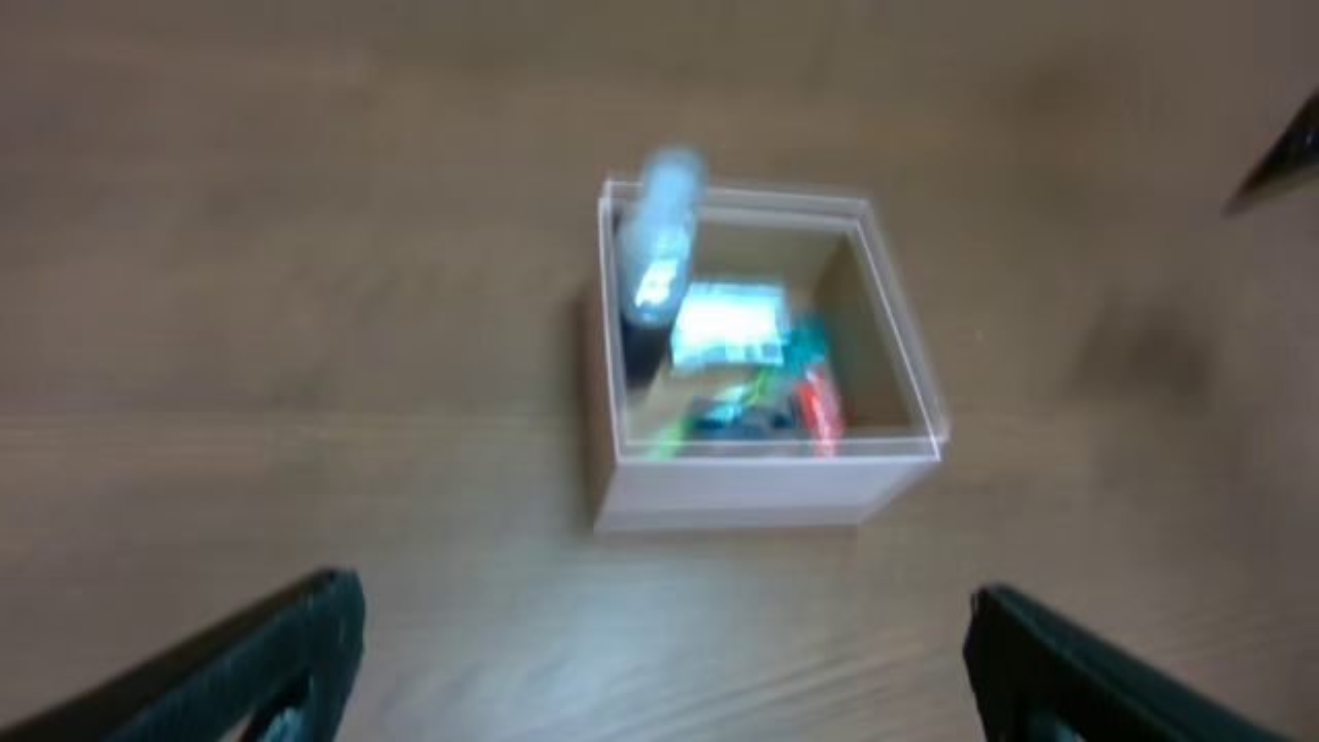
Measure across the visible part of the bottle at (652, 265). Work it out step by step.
True span ≈ 4.1 cm
Edges: (617, 261), (688, 271)
Span in pixels = √((688 - 617)² + (271 - 261)²) = 72 px
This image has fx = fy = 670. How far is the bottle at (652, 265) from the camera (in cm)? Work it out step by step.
Depth = focal length × true span / span in pixels = 670 × 4.1 / 72 = 38.2 cm
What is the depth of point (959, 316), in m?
0.582
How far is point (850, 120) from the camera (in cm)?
70.9
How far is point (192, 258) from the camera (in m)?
0.455
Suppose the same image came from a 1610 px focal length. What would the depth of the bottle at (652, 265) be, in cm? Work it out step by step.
Depth = focal length × true span / span in pixels = 1610 × 4.1 / 72 = 91.7 cm
